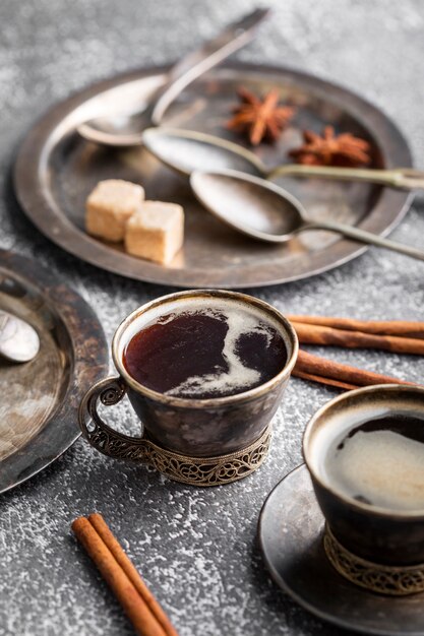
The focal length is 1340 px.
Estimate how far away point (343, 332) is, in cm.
52.6
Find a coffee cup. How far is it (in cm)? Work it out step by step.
Position in the image: (193, 418)
Edge pixels: (89, 442), (295, 361)
Apparent size = √((295 - 89)² + (442 - 361)²) = 221 px
Real size ≈ 7.5 cm
Depth = focal length · real size / apparent size = 1340 · 7.5 / 221 = 45.5 cm
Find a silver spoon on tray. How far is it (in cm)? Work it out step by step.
Position in the image: (171, 87)
Edge pixels: (98, 142), (266, 10)
Apparent size = √((266 - 98)² + (142 - 10)²) = 214 px
Real size ≈ 10.8 cm
Depth = focal length · real size / apparent size = 1340 · 10.8 / 214 = 67.6 cm
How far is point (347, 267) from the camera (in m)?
0.571
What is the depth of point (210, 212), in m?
0.586
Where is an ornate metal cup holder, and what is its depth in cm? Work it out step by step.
Position in the image: (159, 453)
Edge pixels: (79, 417), (250, 473)
Apparent size = √((250 - 79)² + (473 - 417)²) = 180 px
Real size ≈ 6.3 cm
Depth = focal length · real size / apparent size = 1340 · 6.3 / 180 = 46.9 cm
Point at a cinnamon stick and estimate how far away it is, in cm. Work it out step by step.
Position in the image: (341, 371)
Edge pixels: (296, 362), (416, 385)
Apparent size = √((416 - 296)² + (385 - 362)²) = 122 px
Real size ≈ 4.6 cm
Depth = focal length · real size / apparent size = 1340 · 4.6 / 122 = 50.5 cm
